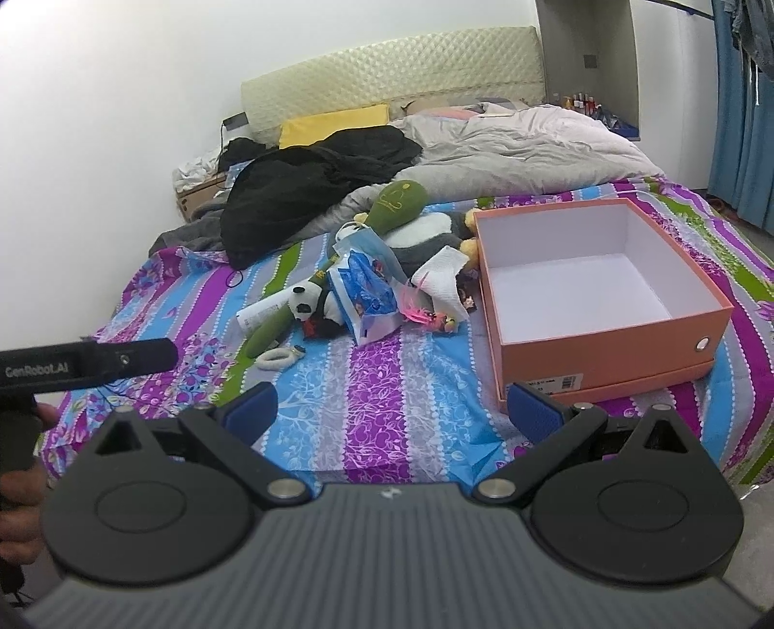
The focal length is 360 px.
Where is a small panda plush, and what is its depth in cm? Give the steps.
Location: (313, 304)
Edge pixels: (302, 281), (328, 338)
Apparent size = √((328 - 302)² + (338 - 281)²) = 63 px
Physical size ≈ 10.4 cm
Distance = focal length · physical size / apparent size = 360 · 10.4 / 63 = 59.4 cm
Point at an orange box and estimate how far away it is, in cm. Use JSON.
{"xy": [598, 307], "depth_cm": 51.3}
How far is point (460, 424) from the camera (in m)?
0.41
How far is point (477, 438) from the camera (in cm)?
38.7
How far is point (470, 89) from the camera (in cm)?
181.1
